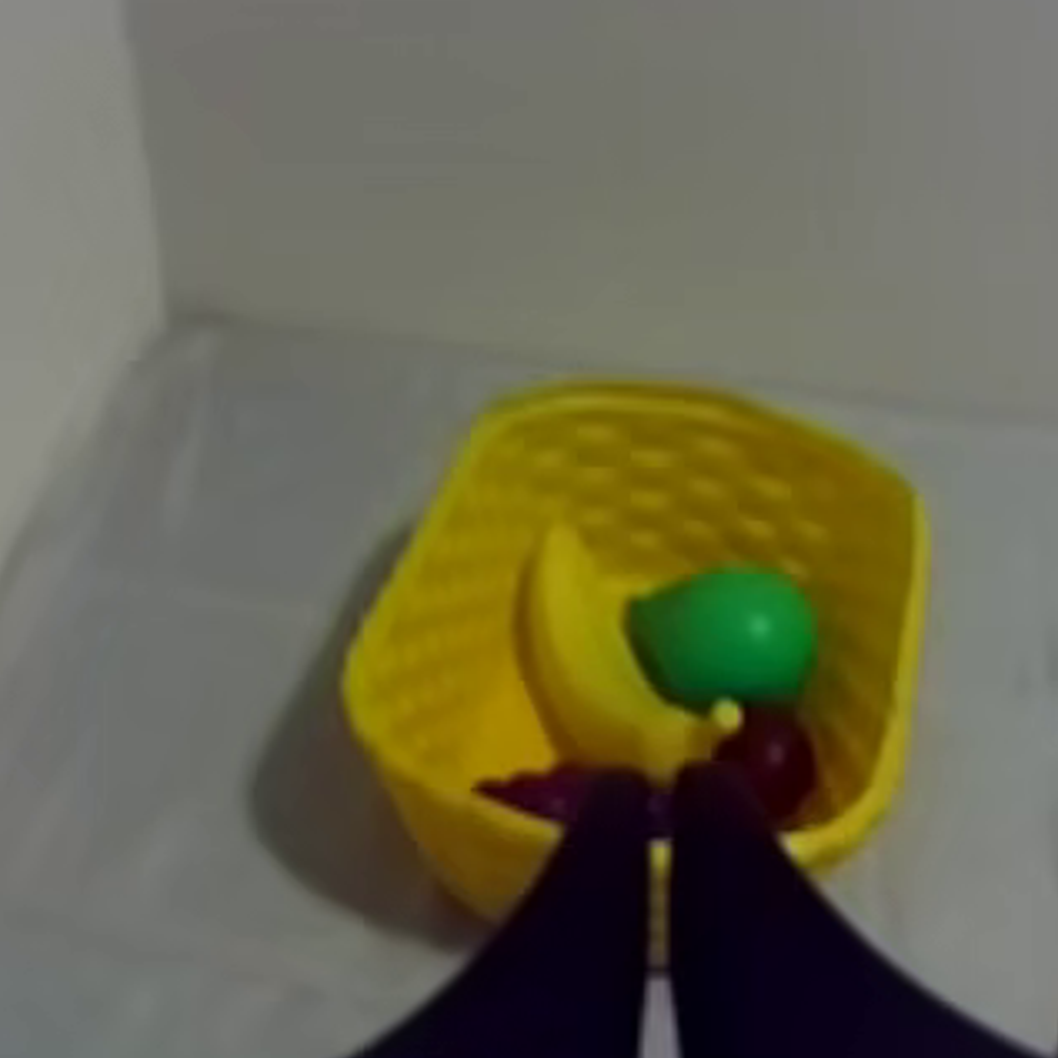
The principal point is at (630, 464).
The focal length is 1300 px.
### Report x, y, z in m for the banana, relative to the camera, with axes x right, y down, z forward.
(-0.004, 0.108, 0.527)

